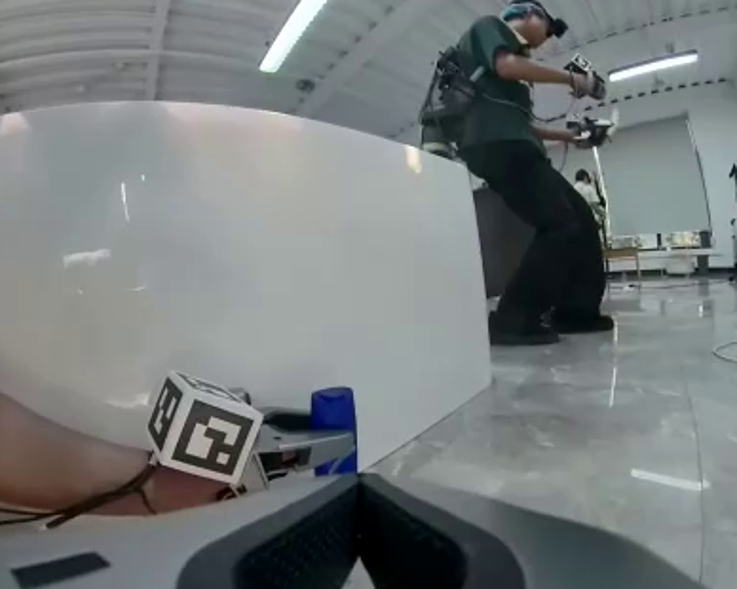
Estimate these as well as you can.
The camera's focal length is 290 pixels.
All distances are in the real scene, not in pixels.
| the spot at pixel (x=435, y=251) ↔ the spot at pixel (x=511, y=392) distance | 16 inches. |
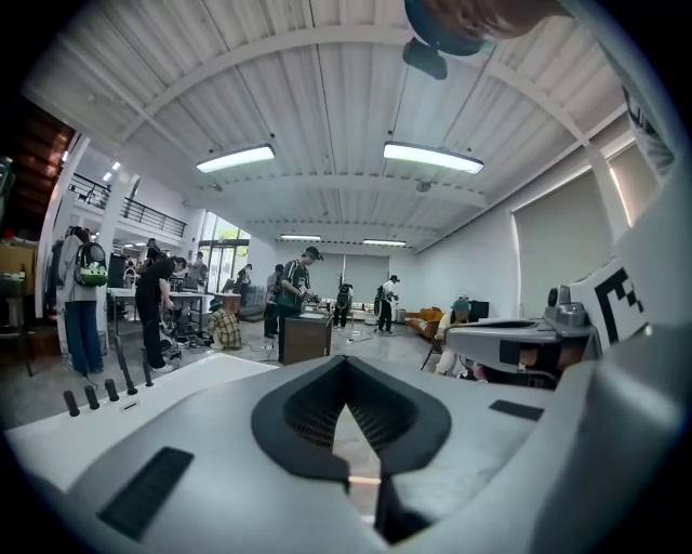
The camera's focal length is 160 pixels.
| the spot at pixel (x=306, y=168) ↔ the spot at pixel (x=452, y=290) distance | 162 inches. |
